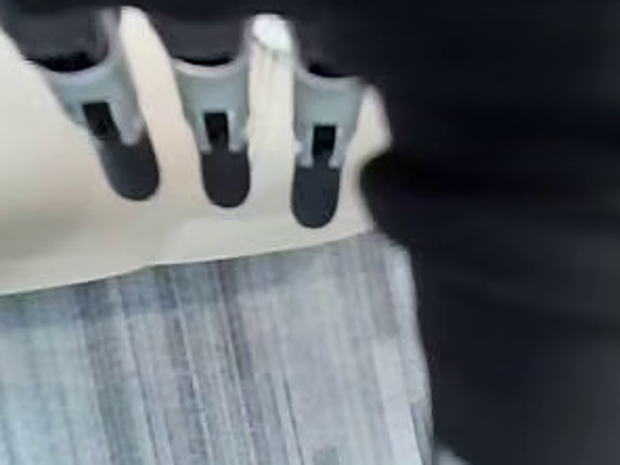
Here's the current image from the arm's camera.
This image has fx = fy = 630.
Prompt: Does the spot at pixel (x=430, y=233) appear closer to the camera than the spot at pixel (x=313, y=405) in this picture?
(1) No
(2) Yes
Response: (2)

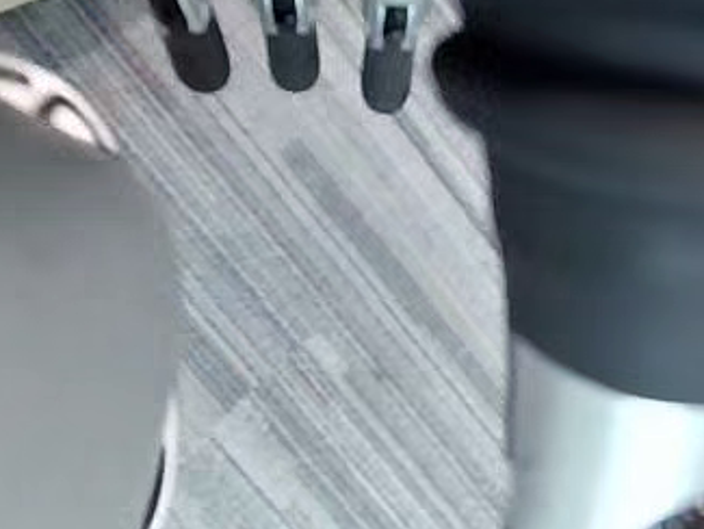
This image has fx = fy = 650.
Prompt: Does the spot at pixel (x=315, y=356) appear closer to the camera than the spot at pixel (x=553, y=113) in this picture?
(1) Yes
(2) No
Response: (2)

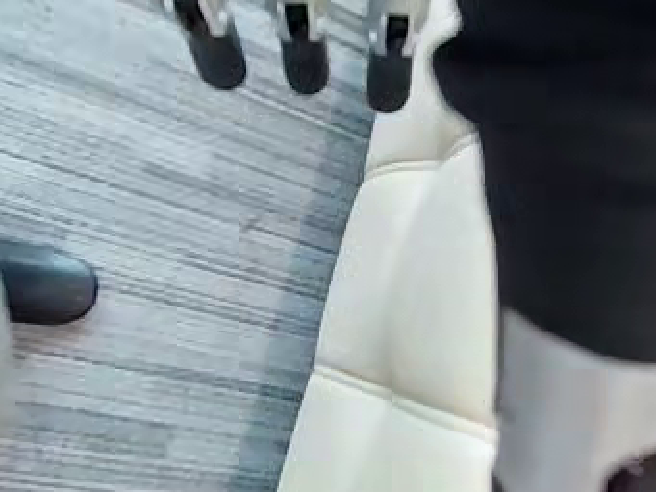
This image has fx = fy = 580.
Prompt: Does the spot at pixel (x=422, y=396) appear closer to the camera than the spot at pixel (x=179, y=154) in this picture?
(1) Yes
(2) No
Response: (1)

